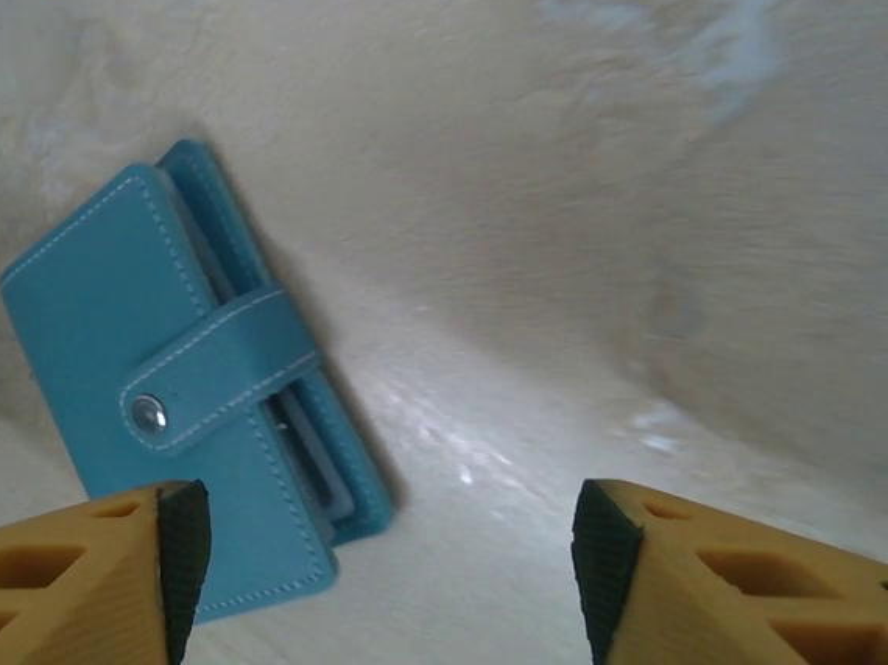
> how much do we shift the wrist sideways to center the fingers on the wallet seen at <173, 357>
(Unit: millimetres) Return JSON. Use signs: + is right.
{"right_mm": -49}
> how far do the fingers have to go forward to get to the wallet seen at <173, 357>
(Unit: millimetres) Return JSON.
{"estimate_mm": 47}
